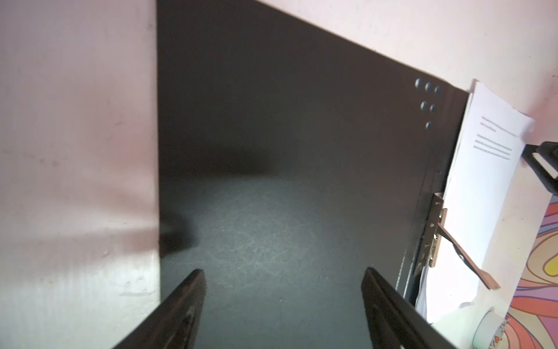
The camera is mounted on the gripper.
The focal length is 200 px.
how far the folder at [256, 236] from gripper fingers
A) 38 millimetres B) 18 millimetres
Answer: A
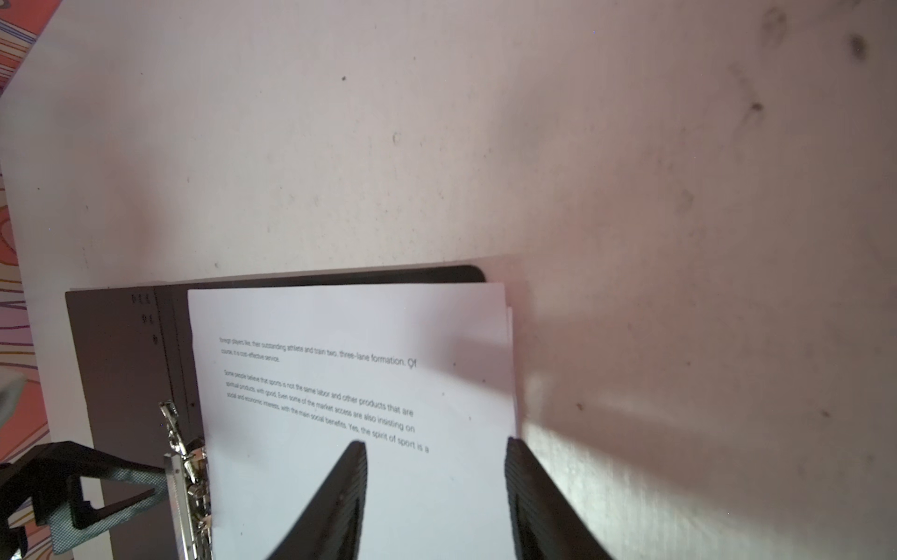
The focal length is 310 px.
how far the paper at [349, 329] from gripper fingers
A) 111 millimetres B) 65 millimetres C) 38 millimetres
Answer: B
